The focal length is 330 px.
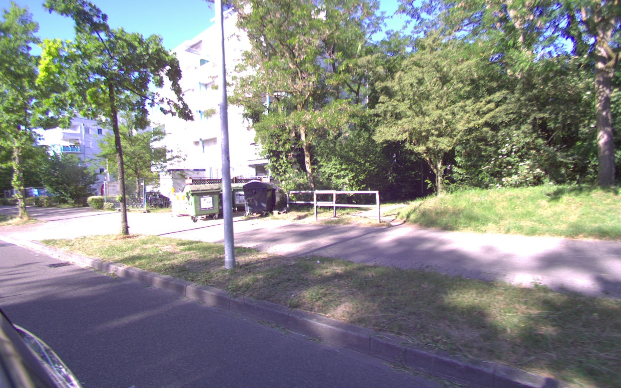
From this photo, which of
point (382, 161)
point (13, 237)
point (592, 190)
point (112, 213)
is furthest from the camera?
point (112, 213)

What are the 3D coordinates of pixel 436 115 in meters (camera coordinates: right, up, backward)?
(4.26, 2.57, -11.16)

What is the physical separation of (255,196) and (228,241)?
4.74m

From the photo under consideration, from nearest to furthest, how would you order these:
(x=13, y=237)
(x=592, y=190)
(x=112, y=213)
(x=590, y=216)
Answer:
(x=590, y=216)
(x=592, y=190)
(x=13, y=237)
(x=112, y=213)

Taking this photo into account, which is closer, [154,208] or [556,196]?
[556,196]

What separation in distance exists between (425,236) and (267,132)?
9416 mm

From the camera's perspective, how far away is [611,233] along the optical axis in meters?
6.77

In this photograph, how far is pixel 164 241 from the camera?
841cm

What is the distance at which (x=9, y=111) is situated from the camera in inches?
569

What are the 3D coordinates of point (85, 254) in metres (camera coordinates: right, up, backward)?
(-5.15, -1.34, -7.42)

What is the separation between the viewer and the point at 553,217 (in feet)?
26.6

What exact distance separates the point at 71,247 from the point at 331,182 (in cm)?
1073

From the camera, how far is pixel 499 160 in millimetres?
13826

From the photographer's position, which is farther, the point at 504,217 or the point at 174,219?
the point at 174,219

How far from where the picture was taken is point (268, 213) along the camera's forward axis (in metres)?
14.0

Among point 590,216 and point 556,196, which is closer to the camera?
point 590,216

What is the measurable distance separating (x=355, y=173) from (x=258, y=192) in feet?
16.6

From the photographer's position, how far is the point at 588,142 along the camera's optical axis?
13560 mm

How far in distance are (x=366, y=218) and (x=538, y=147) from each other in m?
8.26

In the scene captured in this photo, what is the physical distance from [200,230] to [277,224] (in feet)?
8.24

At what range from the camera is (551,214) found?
8.27m

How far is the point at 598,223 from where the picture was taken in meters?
7.45

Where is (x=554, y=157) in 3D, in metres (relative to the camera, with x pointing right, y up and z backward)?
(9.02, 1.32, -12.25)
